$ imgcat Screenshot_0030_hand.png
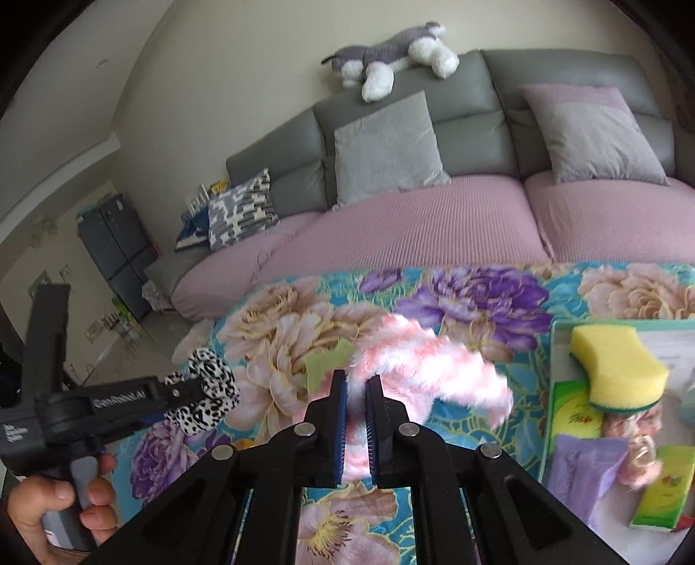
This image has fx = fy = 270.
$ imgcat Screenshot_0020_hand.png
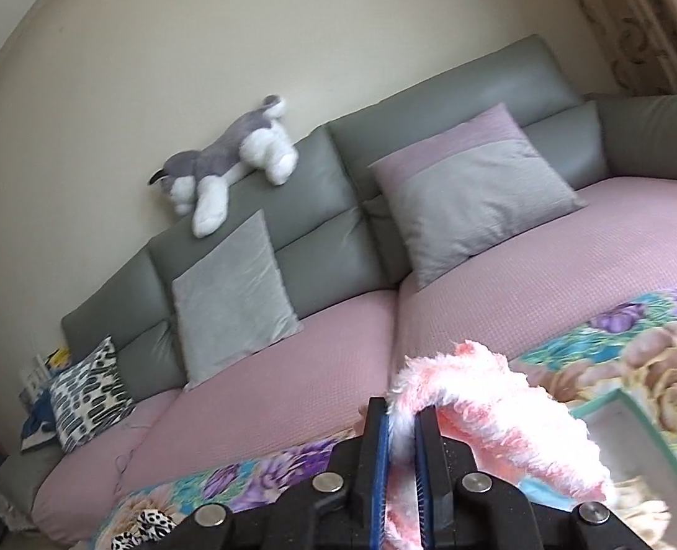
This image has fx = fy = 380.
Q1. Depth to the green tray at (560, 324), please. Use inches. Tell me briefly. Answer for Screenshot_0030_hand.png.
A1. The estimated depth of the green tray at (560, 324) from the camera is 7.7 inches.

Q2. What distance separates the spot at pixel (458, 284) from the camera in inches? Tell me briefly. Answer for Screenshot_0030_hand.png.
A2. The spot at pixel (458, 284) is at a depth of 13.6 inches.

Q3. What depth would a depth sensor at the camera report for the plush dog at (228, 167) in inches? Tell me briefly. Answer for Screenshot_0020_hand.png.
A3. In camera coordinates, the plush dog at (228, 167) has a depth of 48.1 inches.

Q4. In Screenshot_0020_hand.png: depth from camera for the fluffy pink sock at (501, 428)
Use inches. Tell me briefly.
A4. The distance from the camera to the fluffy pink sock at (501, 428) is 4.0 inches.

